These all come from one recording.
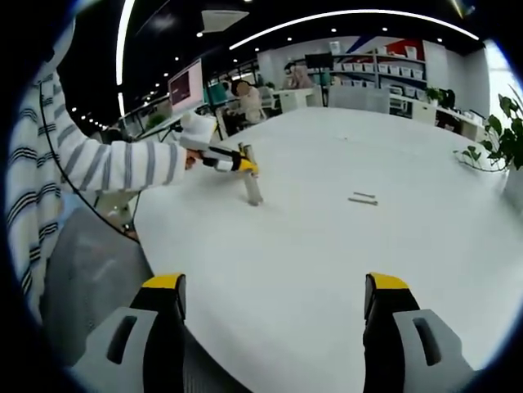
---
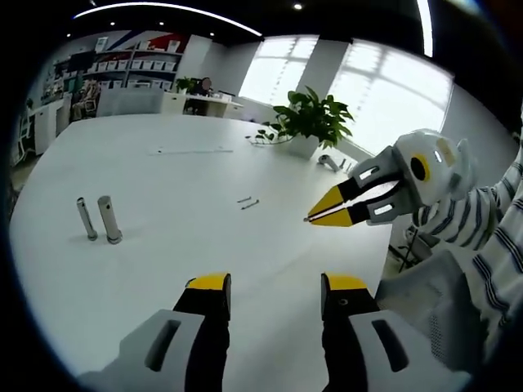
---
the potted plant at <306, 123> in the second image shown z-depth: 73 cm
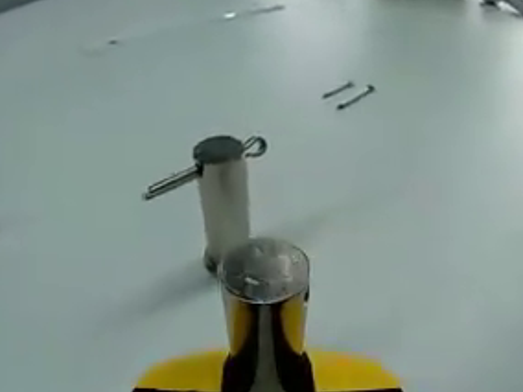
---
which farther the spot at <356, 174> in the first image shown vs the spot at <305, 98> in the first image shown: the spot at <305, 98> in the first image shown
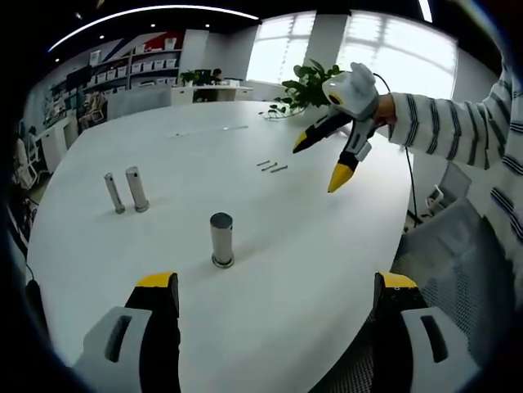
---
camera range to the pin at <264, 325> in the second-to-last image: 8 cm
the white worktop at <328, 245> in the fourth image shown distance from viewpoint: 23 cm
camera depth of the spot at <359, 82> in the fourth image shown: 17 cm
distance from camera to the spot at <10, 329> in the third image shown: 15 cm
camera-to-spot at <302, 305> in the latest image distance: 15 cm
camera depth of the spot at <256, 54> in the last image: 296 cm
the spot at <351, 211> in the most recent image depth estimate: 30 cm
